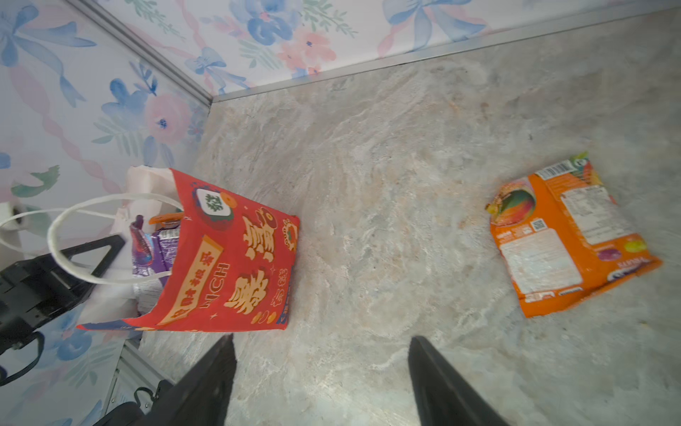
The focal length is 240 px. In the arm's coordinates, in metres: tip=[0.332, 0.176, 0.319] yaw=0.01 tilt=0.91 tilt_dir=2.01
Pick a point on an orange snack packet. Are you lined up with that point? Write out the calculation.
Orange snack packet: at (571, 246)
Where the gripper would land if lowered straight down: (418, 313)
Error right in the image ≈ 0.176 m
Error up in the image ≈ 0.069 m
Image right, in the arm's axes = (cos(yaw), sin(yaw)) = (cos(0.01), sin(0.01)) = (1.000, 0.010)
Image up, in the arm's axes = (-sin(yaw), cos(yaw)) = (-0.010, 1.000)
Move = error right × image right + error up × image up = 0.176 × (1.000, 0.010) + 0.069 × (-0.010, 1.000) = (0.175, 0.071) m
New position = tip + move = (0.332, 0.176) + (0.175, 0.071) = (0.507, 0.247) m
Distance to move = √(0.175² + 0.071²) = 0.189 m
Lined up (within 0.02 m)? 0.189 ≥ 0.02, so no
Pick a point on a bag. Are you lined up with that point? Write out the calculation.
Bag: at (225, 290)
Where the gripper would land if lowered straight down: (418, 313)
Error right in the image ≈ -0.198 m
Error up in the image ≈ 0.029 m
Image right, in the arm's axes = (cos(yaw), sin(yaw)) = (cos(0.01), sin(0.01)) = (1.000, 0.010)
Image up, in the arm's axes = (-sin(yaw), cos(yaw)) = (-0.010, 1.000)
Move = error right × image right + error up × image up = -0.198 × (1.000, 0.010) + 0.029 × (-0.010, 1.000) = (-0.198, 0.027) m
New position = tip + move = (0.332, 0.176) + (-0.198, 0.027) = (0.134, 0.203) m
Distance to move = √((-0.198)² + 0.027²) = 0.200 m
Lined up (within 0.02 m)? 0.200 ≥ 0.02, so no
